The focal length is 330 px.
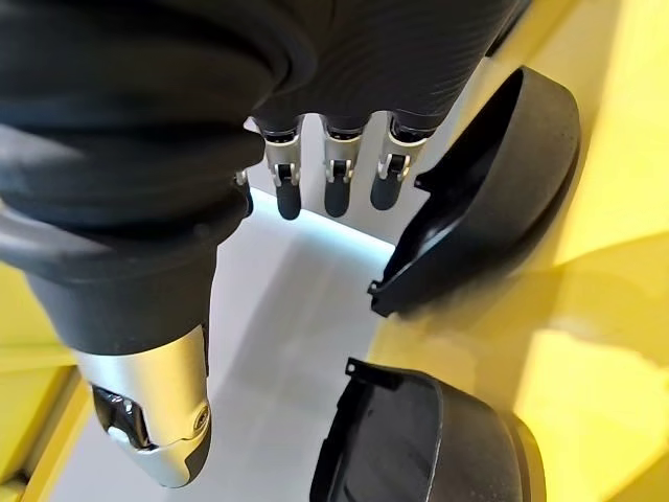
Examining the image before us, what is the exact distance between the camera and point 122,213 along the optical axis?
5.1 centimetres

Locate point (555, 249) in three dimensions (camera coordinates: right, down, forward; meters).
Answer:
(0.121, -0.009, 0.170)

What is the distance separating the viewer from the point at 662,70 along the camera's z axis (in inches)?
5.65

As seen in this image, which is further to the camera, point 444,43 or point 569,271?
point 569,271

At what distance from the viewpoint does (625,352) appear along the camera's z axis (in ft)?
0.371

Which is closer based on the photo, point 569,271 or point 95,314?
point 95,314

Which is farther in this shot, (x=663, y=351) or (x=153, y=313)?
(x=663, y=351)

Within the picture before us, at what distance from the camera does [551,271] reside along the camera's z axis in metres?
0.166

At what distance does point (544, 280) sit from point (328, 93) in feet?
0.498

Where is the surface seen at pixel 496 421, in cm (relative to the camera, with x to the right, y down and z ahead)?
(6.6, 5.8, 12.4)

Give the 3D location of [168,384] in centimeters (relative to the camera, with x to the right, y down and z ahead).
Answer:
(-3.4, 2.7, 7.6)

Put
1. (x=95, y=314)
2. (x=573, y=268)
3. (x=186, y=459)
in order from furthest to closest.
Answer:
1. (x=573, y=268)
2. (x=186, y=459)
3. (x=95, y=314)

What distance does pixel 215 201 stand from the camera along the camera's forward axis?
6.1 cm

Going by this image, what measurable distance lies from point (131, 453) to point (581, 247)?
0.190 metres

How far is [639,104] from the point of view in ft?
0.498

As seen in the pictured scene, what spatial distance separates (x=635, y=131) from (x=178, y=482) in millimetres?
226

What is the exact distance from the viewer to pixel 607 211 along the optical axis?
14.6 cm

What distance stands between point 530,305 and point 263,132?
0.156 m

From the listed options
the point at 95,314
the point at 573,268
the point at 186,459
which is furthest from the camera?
the point at 573,268

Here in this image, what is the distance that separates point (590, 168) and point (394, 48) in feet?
0.529

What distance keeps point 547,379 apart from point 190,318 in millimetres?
148

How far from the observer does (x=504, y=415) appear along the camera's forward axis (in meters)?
0.159

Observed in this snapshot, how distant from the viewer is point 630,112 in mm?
156
